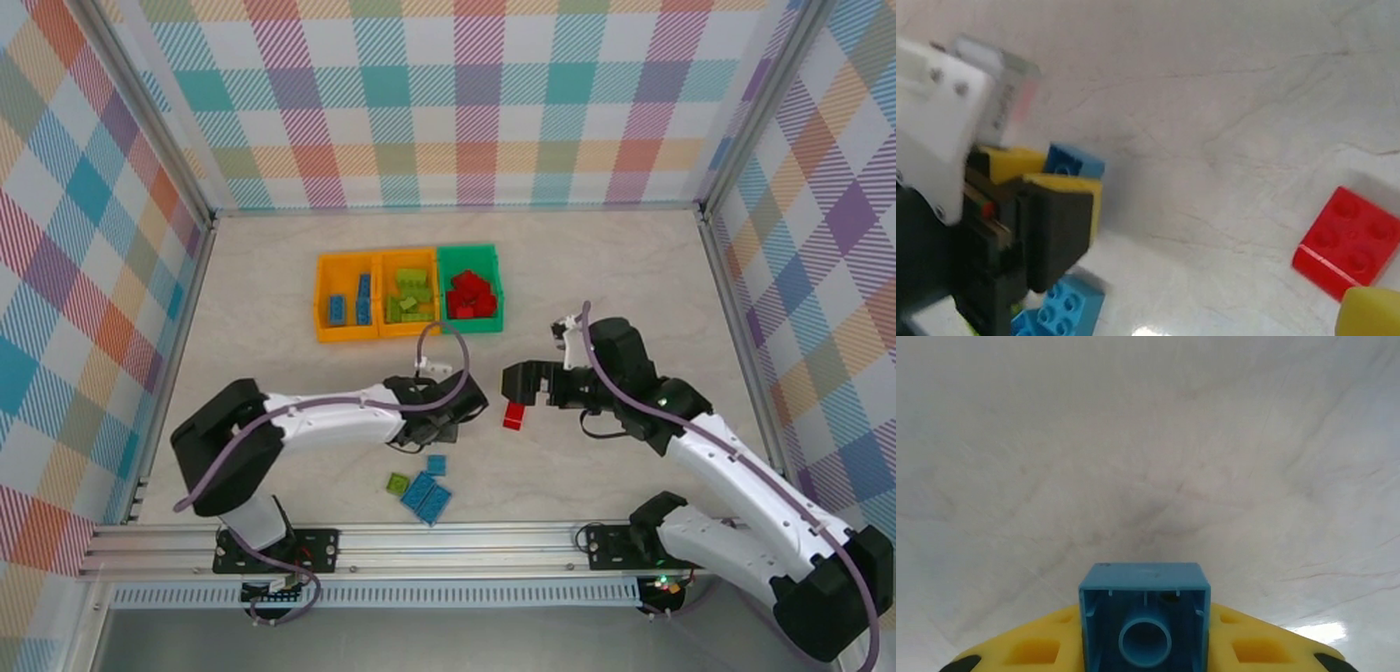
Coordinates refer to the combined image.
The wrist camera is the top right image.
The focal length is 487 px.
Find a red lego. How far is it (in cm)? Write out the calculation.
Position in the image: (1352, 236)
Edges: (1320, 288), (1377, 205)
Apparent span = sqrt((1377 - 1320)**2 + (288 - 205)**2) = 101 px
Physical span ~ 4.5 cm
Distance = focal length * physical span / apparent span = 487 * 4.5 / 101 = 21.7 cm
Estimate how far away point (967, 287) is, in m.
0.22
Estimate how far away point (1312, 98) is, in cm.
24.7
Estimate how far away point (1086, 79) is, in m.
0.35
